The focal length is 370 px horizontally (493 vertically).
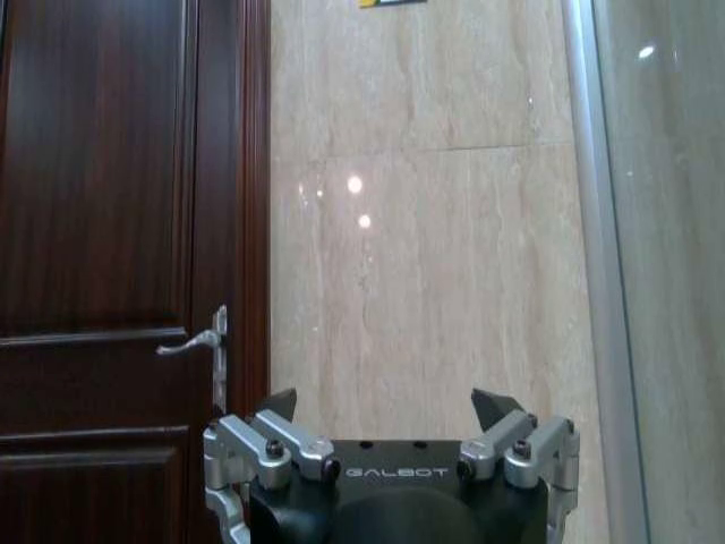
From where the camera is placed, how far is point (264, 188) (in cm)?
58.3

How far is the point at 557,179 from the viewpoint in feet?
1.894

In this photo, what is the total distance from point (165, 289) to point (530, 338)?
2.127 ft

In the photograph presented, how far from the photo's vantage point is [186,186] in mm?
709

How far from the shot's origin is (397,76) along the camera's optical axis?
611 mm

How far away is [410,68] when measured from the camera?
2.005 ft

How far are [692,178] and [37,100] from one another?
118.7 centimetres

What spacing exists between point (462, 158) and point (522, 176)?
0.319 feet

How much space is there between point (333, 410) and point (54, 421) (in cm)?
54.6

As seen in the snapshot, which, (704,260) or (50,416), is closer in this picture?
(704,260)

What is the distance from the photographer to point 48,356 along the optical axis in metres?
0.684

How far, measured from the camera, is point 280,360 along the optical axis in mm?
568

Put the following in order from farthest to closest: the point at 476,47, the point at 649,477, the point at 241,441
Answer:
the point at 476,47 → the point at 649,477 → the point at 241,441

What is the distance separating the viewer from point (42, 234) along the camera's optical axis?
71.1cm

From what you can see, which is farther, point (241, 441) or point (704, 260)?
point (704, 260)

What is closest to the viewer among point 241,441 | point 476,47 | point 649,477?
point 241,441

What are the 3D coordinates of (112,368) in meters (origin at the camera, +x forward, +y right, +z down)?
(0.676, -0.479, 0.131)

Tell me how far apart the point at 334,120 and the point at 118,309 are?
493 millimetres

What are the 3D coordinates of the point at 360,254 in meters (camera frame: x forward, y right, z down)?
(0.580, -0.011, -0.026)

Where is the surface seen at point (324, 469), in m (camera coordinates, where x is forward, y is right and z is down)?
(0.117, -0.014, 0.047)

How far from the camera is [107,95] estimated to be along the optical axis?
0.738 meters

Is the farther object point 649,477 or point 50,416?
point 50,416

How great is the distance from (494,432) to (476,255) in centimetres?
45.6
